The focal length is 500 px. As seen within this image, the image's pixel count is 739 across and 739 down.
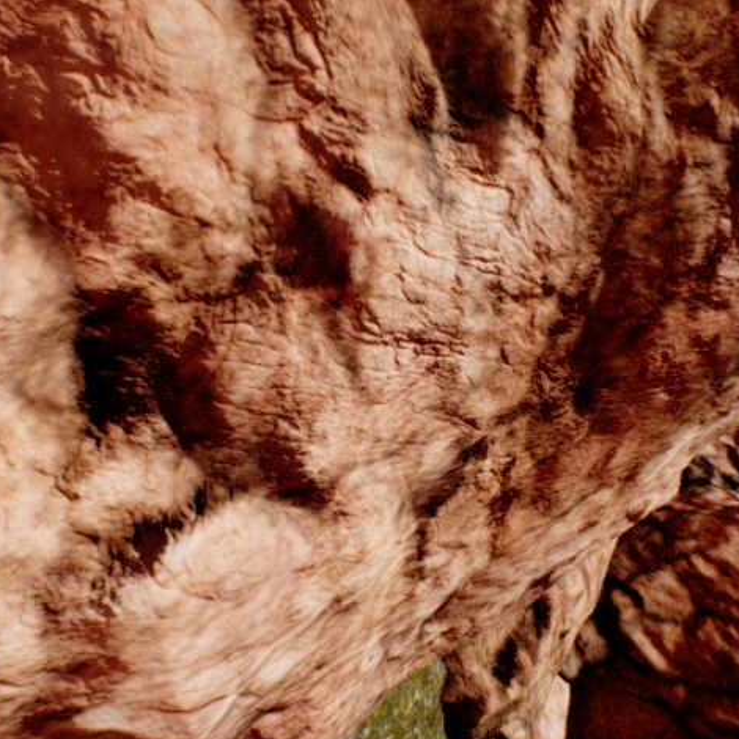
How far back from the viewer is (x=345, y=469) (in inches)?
72.7

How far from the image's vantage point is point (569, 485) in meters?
2.47

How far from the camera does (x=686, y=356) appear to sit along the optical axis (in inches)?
80.1

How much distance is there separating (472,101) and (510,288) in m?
0.66

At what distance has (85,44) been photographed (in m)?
1.41

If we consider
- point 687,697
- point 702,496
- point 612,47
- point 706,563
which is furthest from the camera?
point 702,496

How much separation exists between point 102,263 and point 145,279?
113 millimetres

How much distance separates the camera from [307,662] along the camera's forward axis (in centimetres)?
230

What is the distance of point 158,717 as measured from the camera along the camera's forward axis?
184cm

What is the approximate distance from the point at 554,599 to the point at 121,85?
455 centimetres

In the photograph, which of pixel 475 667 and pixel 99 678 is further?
pixel 475 667

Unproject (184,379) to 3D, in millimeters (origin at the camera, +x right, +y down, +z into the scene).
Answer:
(-591, 34, 1691)

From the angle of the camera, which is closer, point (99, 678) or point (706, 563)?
point (99, 678)

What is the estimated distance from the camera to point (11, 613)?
4.87ft

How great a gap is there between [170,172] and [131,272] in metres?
0.31

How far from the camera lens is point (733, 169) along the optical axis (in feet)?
6.03

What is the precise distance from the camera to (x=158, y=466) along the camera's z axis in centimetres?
168

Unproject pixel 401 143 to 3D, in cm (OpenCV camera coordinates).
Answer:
(11, -74, 166)

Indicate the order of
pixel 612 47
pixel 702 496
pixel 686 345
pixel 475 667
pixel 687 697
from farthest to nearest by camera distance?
1. pixel 702 496
2. pixel 687 697
3. pixel 475 667
4. pixel 686 345
5. pixel 612 47

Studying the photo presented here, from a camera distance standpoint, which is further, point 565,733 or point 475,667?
point 565,733

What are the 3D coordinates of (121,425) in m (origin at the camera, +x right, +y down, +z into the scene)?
(-0.76, 0.18, 1.64)

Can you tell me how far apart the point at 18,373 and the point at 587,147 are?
1993 millimetres

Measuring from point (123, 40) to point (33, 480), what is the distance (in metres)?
1.23
